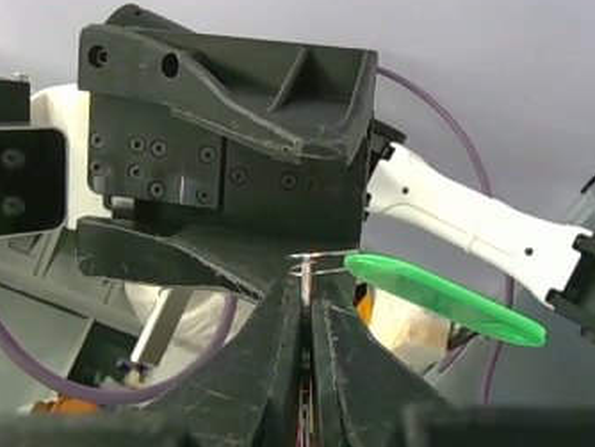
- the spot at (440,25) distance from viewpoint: 717 mm
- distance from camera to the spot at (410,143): 802 mm
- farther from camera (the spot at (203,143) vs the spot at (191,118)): The spot at (203,143)
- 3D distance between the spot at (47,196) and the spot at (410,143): 581 mm
